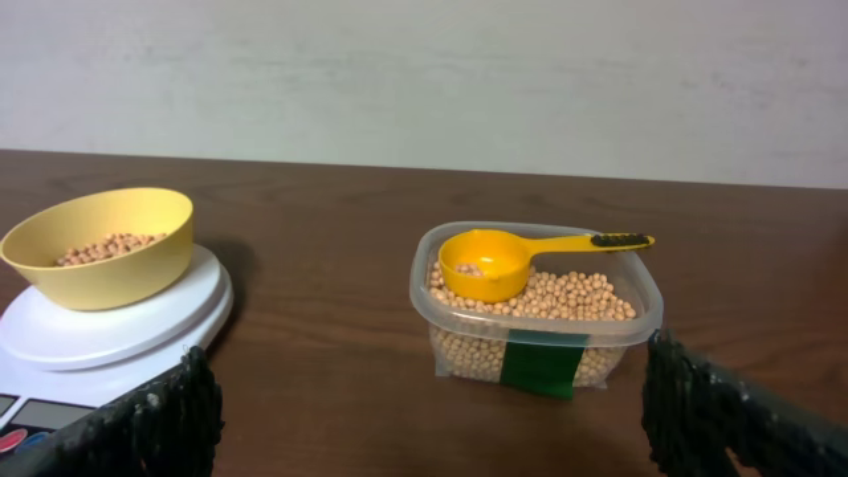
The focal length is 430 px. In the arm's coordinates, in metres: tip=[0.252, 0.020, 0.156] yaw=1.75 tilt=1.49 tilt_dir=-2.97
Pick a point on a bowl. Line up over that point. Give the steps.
Bowl: pixel (102, 244)
Going straight down, the gripper lands: below the image
Offset right in the image ≈ -0.252 m
Offset up in the image ≈ 0.226 m
Image right, in the arm's axes = (cos(yaw), sin(yaw)) = (cos(1.75), sin(1.75)) = (-0.178, 0.984)
Image up, in the arm's axes = (-sin(yaw), cos(yaw)) = (-0.984, -0.178)
Move = offset right · image right + offset up · image up = -0.252 · (-0.178, 0.984) + 0.226 · (-0.984, -0.178) = (-0.178, -0.288) m
Target = tip + move = (0.252, 0.020) + (-0.178, -0.288) = (0.074, -0.268) m
Distance to move = √((-0.178)² + (-0.288)²) = 0.339 m
Lined up before the move (within 0.02 m)? 0.339 ≥ 0.02, so no
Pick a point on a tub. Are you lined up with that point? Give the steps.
Tub: pixel (535, 305)
Going straight down, the gripper lands: below the image
Offset right in the image ≈ 0.078 m
Offset up in the image ≈ 0.163 m
Image right, in the arm's axes = (cos(yaw), sin(yaw)) = (cos(1.75), sin(1.75)) = (-0.178, 0.984)
Image up, in the arm's axes = (-sin(yaw), cos(yaw)) = (-0.984, -0.178)
Move = offset right · image right + offset up · image up = 0.078 · (-0.178, 0.984) + 0.163 · (-0.984, -0.178) = (-0.174, 0.048) m
Target = tip + move = (0.252, 0.020) + (-0.174, 0.048) = (0.078, 0.068) m
Distance to move = √((-0.174)² + 0.048²) = 0.180 m
Lined up (within 0.02 m)? 0.180 ≥ 0.02, so no
